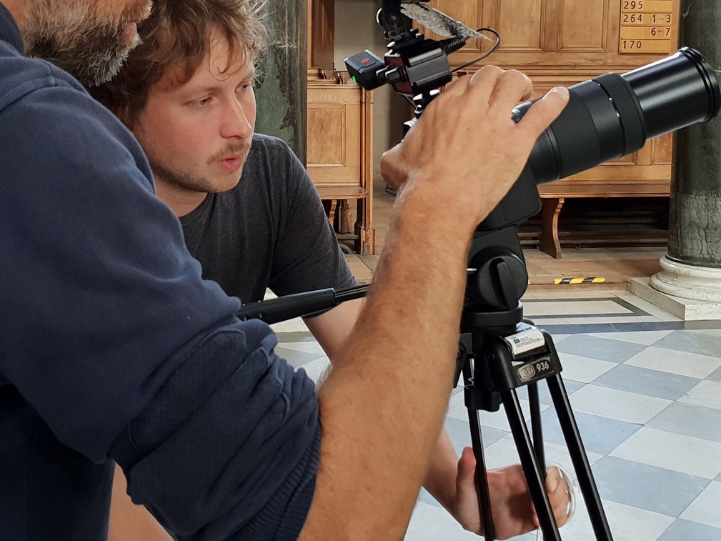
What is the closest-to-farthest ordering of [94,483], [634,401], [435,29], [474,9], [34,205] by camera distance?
[34,205] < [94,483] < [435,29] < [634,401] < [474,9]

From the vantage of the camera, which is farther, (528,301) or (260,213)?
(528,301)

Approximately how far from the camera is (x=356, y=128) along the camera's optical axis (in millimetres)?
7073

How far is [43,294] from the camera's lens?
2.18ft

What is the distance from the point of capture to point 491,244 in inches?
43.9

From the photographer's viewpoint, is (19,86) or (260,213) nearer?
(19,86)

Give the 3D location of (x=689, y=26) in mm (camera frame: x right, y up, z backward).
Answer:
(1806, 1338, -5640)

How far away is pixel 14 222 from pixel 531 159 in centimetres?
64

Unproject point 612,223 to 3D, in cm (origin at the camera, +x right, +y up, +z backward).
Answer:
(207, 40, -857)

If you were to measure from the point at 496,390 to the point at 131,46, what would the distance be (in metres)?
0.56

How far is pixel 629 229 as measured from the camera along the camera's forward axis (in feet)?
27.5

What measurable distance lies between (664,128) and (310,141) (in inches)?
233

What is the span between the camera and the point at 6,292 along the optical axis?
0.66 metres

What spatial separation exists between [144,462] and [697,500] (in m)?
3.07

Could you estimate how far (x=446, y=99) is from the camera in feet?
3.39

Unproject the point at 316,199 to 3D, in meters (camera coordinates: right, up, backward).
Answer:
(-0.07, 0.12, -1.75)

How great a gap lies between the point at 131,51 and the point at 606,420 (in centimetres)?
320

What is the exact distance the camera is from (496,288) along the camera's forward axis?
3.70 ft

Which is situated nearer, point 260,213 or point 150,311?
point 150,311

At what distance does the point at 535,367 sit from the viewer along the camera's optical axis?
1.21 m

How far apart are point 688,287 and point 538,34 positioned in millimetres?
4872

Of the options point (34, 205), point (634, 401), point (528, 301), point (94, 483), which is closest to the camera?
point (34, 205)

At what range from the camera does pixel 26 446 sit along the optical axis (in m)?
0.76
